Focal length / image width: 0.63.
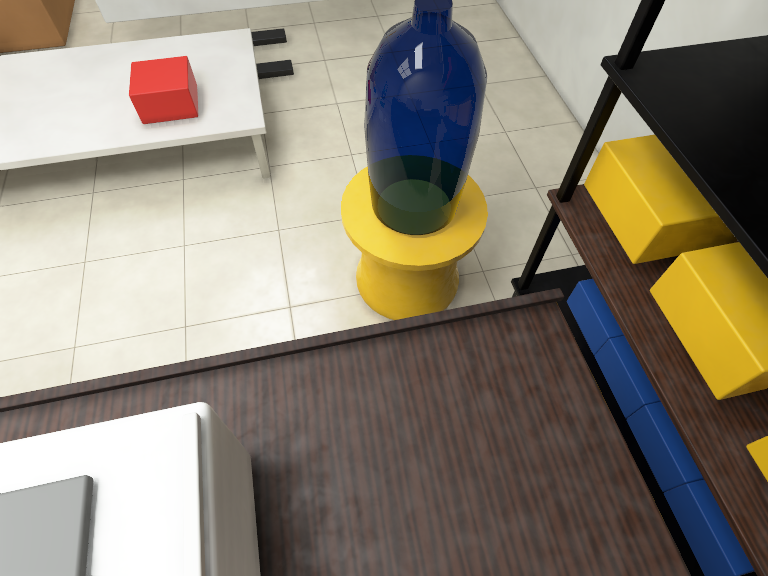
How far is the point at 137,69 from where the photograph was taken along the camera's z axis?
83.76 inches

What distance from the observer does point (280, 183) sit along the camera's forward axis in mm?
2419

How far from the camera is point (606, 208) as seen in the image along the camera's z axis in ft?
4.476

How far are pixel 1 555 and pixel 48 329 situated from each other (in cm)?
169.0

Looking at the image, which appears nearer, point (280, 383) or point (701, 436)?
point (280, 383)

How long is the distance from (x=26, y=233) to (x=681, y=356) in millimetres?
2592

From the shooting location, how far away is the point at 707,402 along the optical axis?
1185 mm

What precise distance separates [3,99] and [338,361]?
7.472ft

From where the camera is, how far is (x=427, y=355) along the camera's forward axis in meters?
1.017

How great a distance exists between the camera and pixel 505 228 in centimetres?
228.3

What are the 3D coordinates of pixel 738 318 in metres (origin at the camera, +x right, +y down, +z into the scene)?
(0.738, 0.064, 1.029)

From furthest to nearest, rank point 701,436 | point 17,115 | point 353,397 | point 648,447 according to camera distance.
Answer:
point 17,115
point 648,447
point 701,436
point 353,397

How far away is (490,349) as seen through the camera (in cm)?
102.6

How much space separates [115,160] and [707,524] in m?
2.792

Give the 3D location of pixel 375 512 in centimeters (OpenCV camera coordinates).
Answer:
(-1.5, 38.8, 85.4)

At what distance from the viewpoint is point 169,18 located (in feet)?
10.522

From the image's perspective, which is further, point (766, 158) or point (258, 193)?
point (258, 193)

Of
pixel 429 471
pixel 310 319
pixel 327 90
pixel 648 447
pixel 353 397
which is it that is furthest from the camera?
pixel 327 90

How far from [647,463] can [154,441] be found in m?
1.536

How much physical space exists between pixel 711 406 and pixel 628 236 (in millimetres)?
455

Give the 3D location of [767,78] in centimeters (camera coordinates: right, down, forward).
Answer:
(88.7, -48.4, 114.3)

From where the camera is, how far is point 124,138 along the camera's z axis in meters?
2.109

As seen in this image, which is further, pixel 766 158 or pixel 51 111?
pixel 51 111
